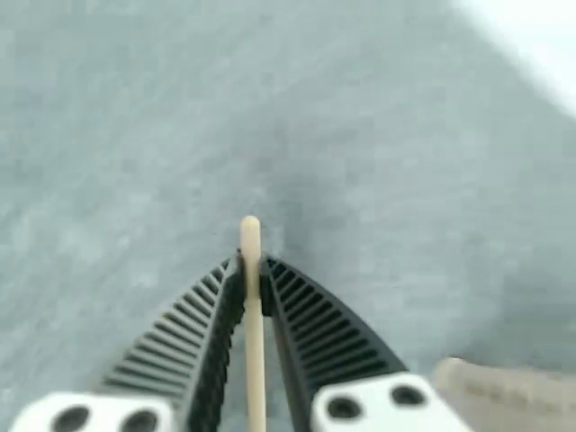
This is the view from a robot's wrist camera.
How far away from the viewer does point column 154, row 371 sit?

I'd estimate 8.3cm.

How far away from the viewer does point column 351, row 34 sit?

I'd estimate 26.3cm.

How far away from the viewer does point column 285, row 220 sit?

I'd estimate 22.3cm.

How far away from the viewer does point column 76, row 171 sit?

I'd estimate 19.4cm.

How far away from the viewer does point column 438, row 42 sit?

I'd estimate 29.0cm.

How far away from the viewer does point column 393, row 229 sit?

I'd estimate 24.5cm.

